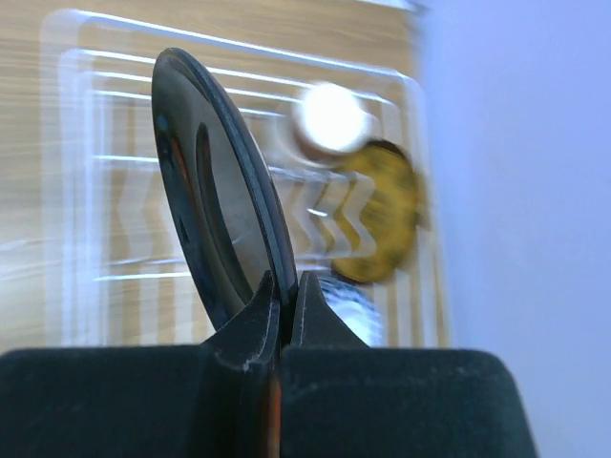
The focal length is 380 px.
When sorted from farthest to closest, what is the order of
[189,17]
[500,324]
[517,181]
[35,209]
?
[500,324] > [517,181] > [189,17] > [35,209]

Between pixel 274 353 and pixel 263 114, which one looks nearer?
pixel 274 353

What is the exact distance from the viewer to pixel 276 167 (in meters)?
0.411

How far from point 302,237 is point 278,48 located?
0.229 m

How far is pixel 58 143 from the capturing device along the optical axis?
1.136 ft

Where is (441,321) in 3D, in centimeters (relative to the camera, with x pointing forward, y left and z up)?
(51.1, -18.3, -12.3)

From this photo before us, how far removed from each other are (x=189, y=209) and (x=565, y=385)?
454 mm

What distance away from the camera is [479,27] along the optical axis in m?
0.479

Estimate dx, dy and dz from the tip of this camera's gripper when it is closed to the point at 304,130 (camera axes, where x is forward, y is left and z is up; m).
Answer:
(0.188, -0.002, 0.110)

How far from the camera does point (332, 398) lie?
31 millimetres

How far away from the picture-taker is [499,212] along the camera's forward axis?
1.554ft

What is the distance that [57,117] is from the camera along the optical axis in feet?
1.140

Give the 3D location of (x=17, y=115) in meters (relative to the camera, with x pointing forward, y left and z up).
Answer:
(0.335, 0.263, 0.104)

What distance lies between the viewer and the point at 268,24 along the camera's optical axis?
0.445 m

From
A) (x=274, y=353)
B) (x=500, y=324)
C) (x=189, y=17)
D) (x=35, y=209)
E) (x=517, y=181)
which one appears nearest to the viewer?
(x=274, y=353)

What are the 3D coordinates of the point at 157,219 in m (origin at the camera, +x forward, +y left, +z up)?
(0.375, 0.152, 0.011)

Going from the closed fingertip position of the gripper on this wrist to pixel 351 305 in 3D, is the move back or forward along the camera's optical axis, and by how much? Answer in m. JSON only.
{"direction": "forward", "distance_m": 0.230}

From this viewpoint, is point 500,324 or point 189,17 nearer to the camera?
point 189,17

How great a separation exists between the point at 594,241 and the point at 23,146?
55.9 cm

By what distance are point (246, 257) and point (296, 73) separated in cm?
35.1

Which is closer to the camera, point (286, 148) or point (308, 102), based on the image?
point (308, 102)

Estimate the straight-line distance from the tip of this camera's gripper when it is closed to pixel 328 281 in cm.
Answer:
25.0

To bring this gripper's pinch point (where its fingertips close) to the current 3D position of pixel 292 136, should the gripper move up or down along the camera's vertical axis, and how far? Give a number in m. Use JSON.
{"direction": "up", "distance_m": 0.109}

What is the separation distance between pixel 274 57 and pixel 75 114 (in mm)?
224

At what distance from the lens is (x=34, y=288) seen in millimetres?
329

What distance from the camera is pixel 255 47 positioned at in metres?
0.435

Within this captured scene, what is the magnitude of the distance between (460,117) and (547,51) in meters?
0.128
